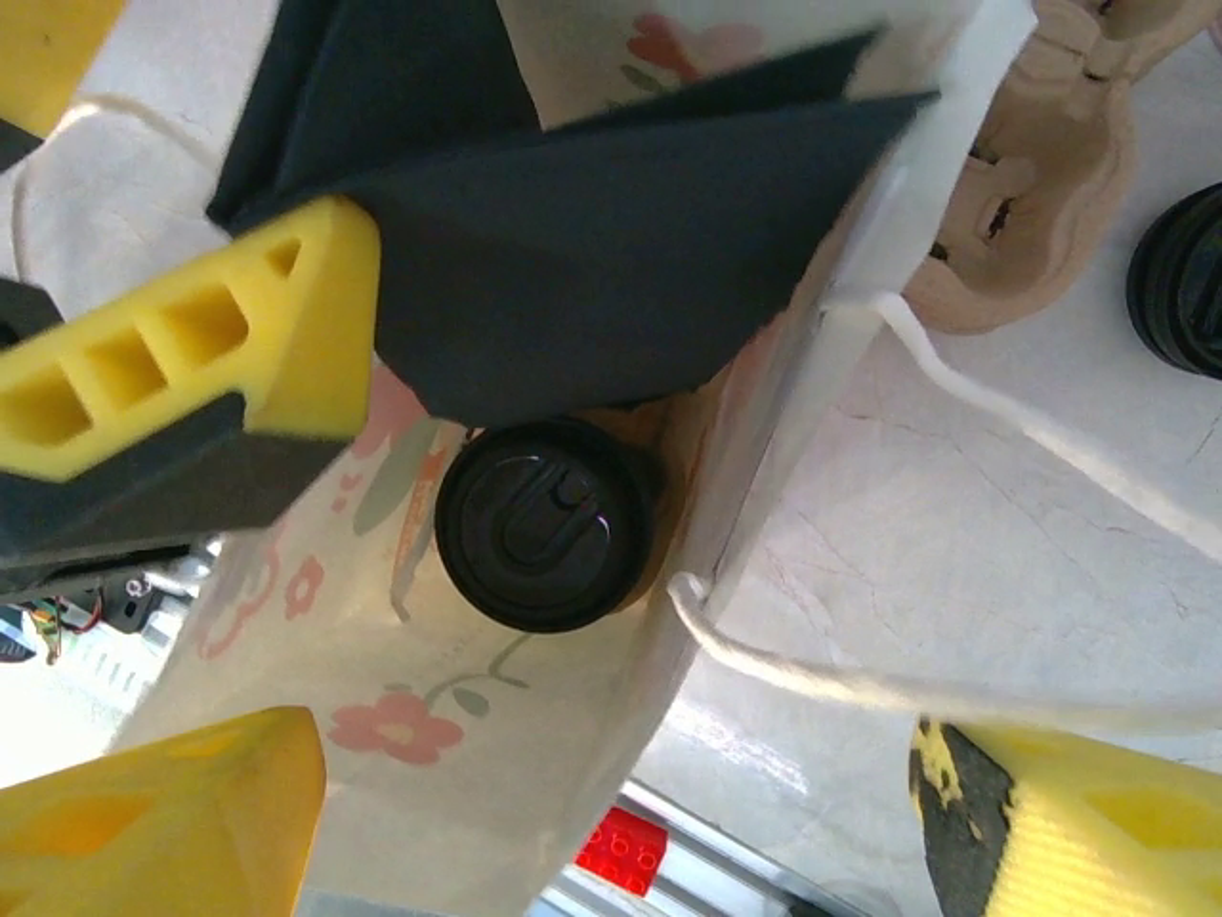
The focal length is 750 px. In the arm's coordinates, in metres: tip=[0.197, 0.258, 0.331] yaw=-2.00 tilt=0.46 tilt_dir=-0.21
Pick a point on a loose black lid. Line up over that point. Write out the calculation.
Loose black lid: at (1184, 279)
Going straight down, the gripper lands at: (674, 519)
Error right in the image ≈ 0.231 m
Error up in the image ≈ 0.112 m
Image right, in the arm's axes = (cos(yaw), sin(yaw)) = (cos(-2.00), sin(-2.00)) = (-0.416, -0.909)
Image up, in the arm's axes = (-sin(yaw), cos(yaw)) = (0.909, -0.416)
Move = error right × image right + error up × image up = 0.231 × (-0.416, -0.909) + 0.112 × (0.909, -0.416) = (0.006, -0.257) m
New position = tip + move = (0.197, 0.258) + (0.006, -0.257) = (0.203, 0.001) m
Distance to move = √(0.006² + (-0.257)²) = 0.257 m
Lined up already (within 0.02 m)? 0.257 ≥ 0.02, so no
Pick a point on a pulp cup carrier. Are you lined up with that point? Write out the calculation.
Pulp cup carrier: at (1030, 174)
Going straight down, the gripper lands at: (674, 519)
Error right in the image ≈ 0.161 m
Error up in the image ≈ 0.160 m
Image right, in the arm's axes = (cos(yaw), sin(yaw)) = (cos(-2.00), sin(-2.00)) = (-0.416, -0.909)
Image up, in the arm's axes = (-sin(yaw), cos(yaw)) = (0.909, -0.416)
Move = error right × image right + error up × image up = 0.161 × (-0.416, -0.909) + 0.160 × (0.909, -0.416) = (0.078, -0.213) m
New position = tip + move = (0.197, 0.258) + (0.078, -0.213) = (0.275, 0.045) m
Distance to move = √(0.078² + (-0.213)²) = 0.227 m
Lined up (within 0.02 m)? 0.227 ≥ 0.02, so no
